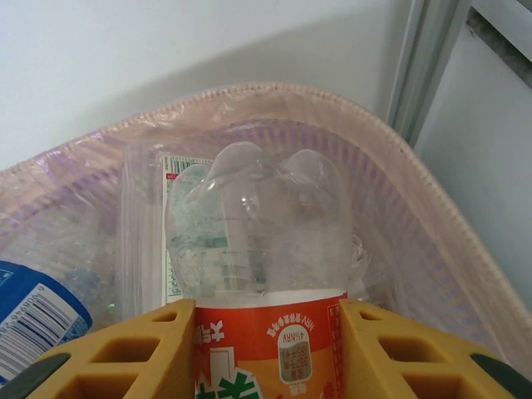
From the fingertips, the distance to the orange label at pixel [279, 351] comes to nineteen millimetres.
